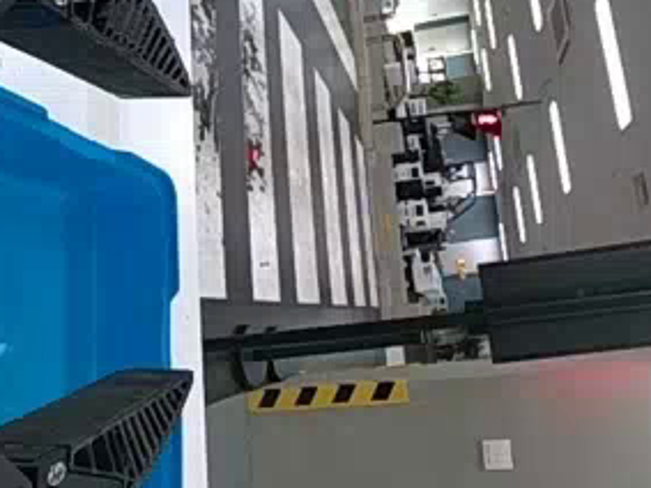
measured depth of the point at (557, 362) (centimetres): 226
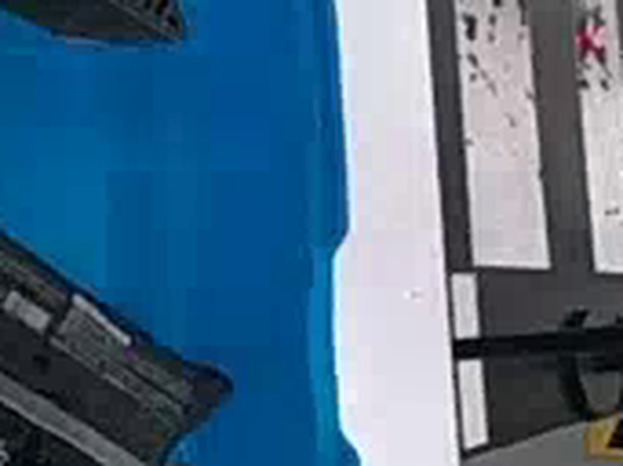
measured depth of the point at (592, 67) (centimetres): 262
